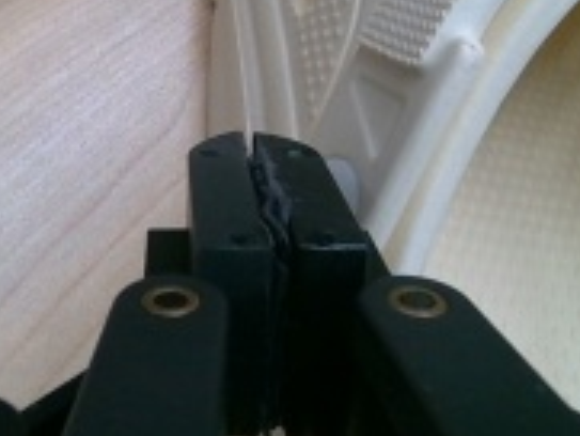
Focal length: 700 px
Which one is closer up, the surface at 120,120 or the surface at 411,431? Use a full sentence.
Of the surface at 411,431 and the surface at 120,120, the one nearer the lens is the surface at 411,431.

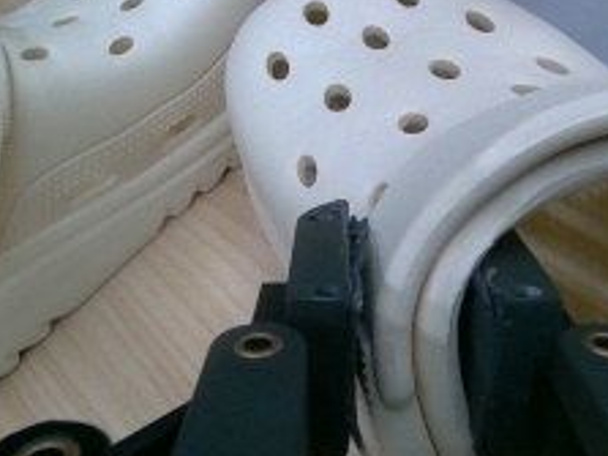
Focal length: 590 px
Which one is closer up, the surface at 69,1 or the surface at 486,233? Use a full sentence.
Of the surface at 486,233 and the surface at 69,1, the one nearer the lens is the surface at 486,233.

